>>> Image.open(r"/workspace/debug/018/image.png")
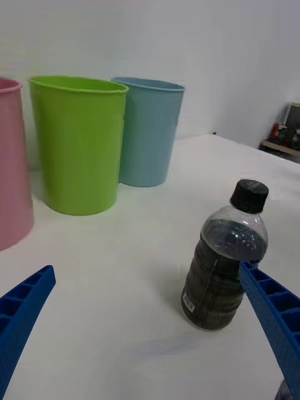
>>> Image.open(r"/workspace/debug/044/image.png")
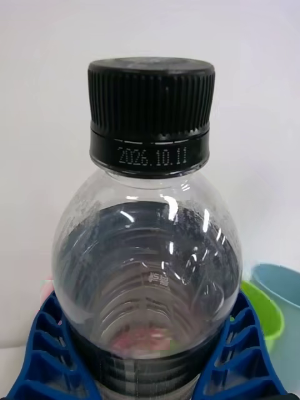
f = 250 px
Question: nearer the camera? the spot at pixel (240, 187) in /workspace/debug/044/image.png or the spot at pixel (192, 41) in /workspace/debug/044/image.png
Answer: the spot at pixel (192, 41) in /workspace/debug/044/image.png

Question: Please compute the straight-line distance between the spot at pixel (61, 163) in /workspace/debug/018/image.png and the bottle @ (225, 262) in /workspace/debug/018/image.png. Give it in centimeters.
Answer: Around 30.3 centimetres.

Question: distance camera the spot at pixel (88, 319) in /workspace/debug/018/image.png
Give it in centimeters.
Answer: Approximately 28.7 centimetres.

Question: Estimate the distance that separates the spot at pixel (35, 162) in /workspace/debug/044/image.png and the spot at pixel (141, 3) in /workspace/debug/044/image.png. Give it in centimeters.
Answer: I get 30.5 centimetres.

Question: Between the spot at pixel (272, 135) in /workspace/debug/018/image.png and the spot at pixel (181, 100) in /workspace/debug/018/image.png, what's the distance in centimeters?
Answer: They're about 137.7 centimetres apart.

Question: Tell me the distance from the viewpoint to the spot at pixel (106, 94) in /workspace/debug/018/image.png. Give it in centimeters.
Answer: It's 36.5 centimetres away.

